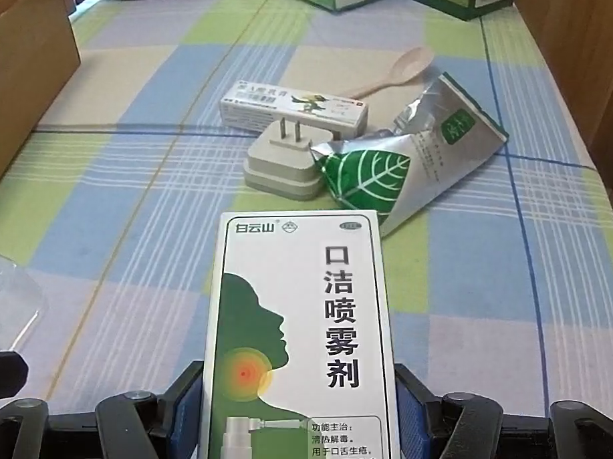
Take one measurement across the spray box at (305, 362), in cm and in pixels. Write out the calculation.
Real size ≈ 4.9 cm
Opposite edges: (204, 360), (393, 364)
Size in pixels = √((393 - 204)² + (364 - 360)²) = 189 px
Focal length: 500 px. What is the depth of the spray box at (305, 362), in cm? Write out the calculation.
Depth = focal length · real size / size in pixels = 500 · 4.9 / 189 = 13.0 cm
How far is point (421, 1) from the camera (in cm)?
60.9
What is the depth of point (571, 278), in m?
0.317
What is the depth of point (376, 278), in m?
0.141
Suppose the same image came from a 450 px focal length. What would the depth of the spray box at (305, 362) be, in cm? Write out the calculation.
Depth = focal length · real size / size in pixels = 450 · 4.9 / 189 = 11.7 cm
